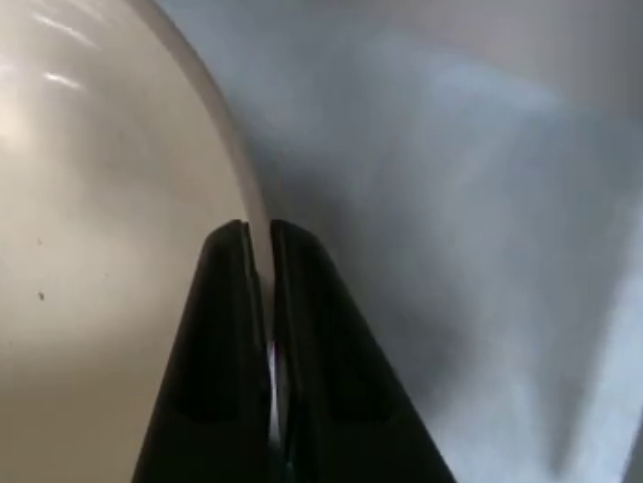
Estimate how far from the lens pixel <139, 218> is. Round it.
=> 0.16 m from the camera.
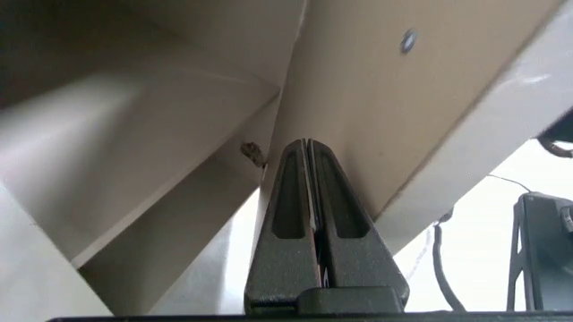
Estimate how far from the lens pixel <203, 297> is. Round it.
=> 0.65 m from the camera.
